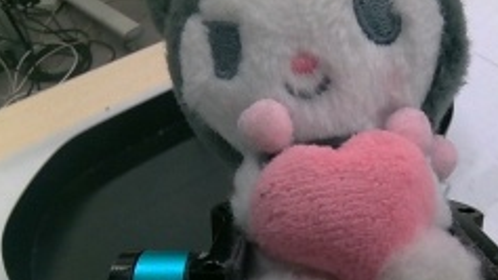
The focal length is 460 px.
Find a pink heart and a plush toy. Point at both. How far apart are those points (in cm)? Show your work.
Pink heart: pixel (343, 201), depth ~ 7.2 cm
Plush toy: pixel (318, 45), depth ~ 7.9 cm
Difference in the image plane ~ 2.8 cm
Depth difference = 7.9 - 7.2 = 0.7 cm
Straight-line distance = sqrt(difference in the image plane**2 + depth difference**2) = sqrt(2.8**2 + 0.7**2) = 2.9 cm
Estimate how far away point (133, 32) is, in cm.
146.7
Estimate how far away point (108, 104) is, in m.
0.383
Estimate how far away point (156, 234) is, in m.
0.280
